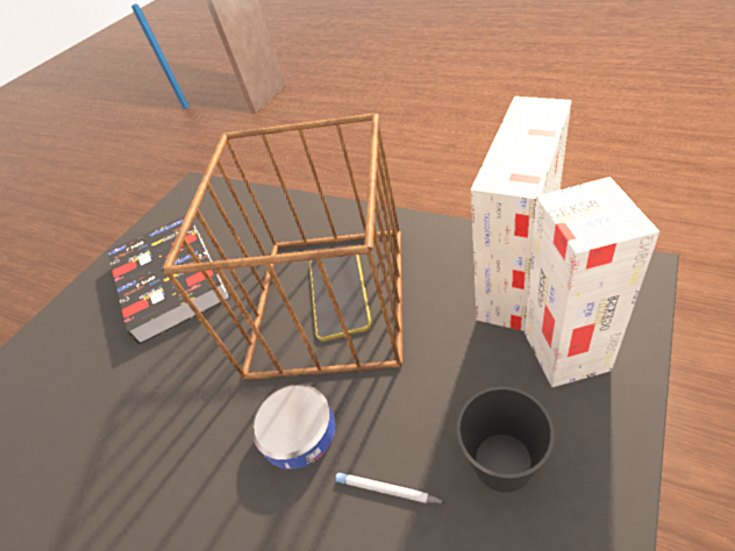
The vector from the box seen at <584, 277> to the cup seen at <505, 436> has a length of 19.9 cm.
When the phone seen at <345, 294> and the cup seen at <505, 436> are compared by distance to the camera, the closer is the cup.
The box seen at <584, 277> has a depth from the camera of 39.2 cm.
The camera is separated from pixel <487, 476> by 41.5 cm.
The distance between the lens and pixel <570, 179> is 207.0 cm.
The estimated depth of pixel <354, 321> from the camera is 63.0 cm.
